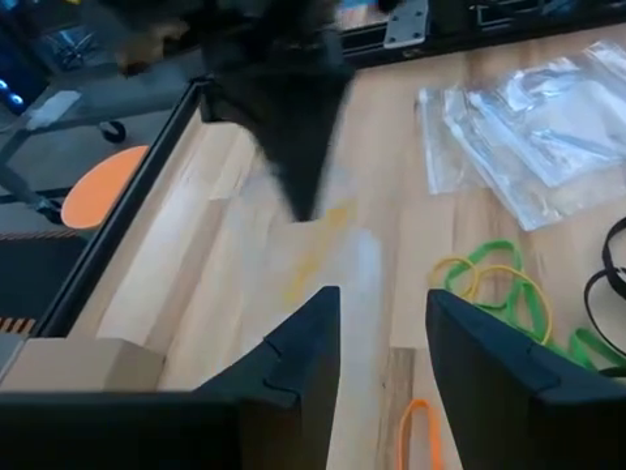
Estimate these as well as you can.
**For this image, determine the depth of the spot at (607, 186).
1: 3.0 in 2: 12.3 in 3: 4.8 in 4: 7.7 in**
2

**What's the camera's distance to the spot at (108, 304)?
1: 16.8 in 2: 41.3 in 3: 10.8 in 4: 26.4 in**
1

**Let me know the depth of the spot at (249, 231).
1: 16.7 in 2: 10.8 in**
1

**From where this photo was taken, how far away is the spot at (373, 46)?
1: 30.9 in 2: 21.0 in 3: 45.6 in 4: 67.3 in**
2

